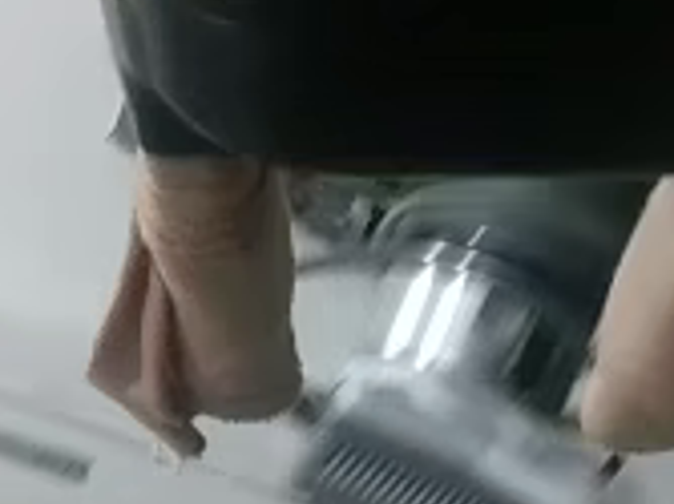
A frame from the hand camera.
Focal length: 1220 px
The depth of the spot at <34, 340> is 140 centimetres.
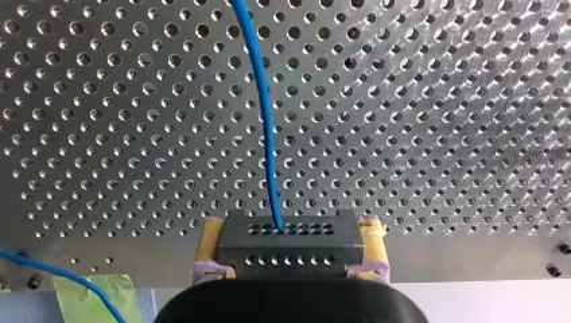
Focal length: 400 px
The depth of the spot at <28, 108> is 28 centimetres.
